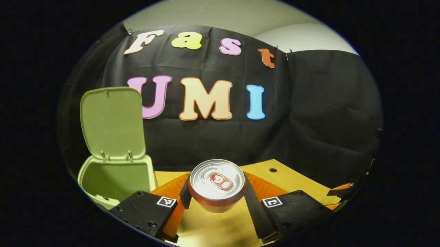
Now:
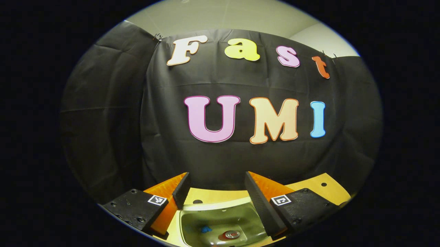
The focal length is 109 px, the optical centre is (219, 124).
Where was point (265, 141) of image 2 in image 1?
[196, 118]
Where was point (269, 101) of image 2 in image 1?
[200, 81]
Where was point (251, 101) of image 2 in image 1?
[182, 80]
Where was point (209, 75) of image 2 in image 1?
[152, 60]
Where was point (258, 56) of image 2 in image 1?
[200, 45]
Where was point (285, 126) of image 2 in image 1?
[216, 104]
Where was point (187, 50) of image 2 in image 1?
[143, 42]
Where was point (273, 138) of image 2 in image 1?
[204, 116]
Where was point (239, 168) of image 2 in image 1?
[172, 146]
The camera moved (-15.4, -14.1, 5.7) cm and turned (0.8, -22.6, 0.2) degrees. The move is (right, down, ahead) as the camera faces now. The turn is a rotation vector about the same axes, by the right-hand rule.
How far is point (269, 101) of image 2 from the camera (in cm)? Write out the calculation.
Match in image 1: (200, 81)
Lens distortion: too large to triangulate
Depth ≈ 55.0 cm
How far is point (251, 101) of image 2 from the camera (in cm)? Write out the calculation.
Match in image 1: (182, 80)
Lens distortion: too large to triangulate
Depth ≈ 55.5 cm
